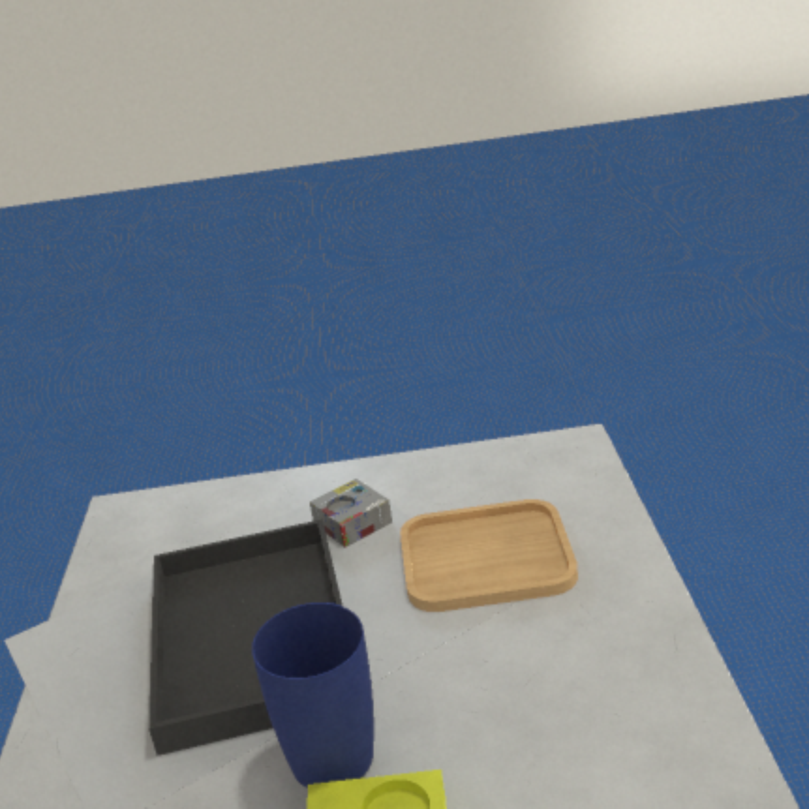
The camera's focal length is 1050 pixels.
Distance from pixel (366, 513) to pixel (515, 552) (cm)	15.6 cm
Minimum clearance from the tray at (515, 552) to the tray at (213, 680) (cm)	6.2 cm
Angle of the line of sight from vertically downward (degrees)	62°
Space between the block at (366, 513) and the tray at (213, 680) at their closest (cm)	0.8 cm
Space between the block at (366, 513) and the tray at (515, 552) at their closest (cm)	2.4 cm
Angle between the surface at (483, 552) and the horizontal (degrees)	0°
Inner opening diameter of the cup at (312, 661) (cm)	7.9 cm
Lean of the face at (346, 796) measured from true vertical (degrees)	90°
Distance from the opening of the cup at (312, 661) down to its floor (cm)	11.1 cm
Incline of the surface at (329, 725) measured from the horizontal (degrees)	87°
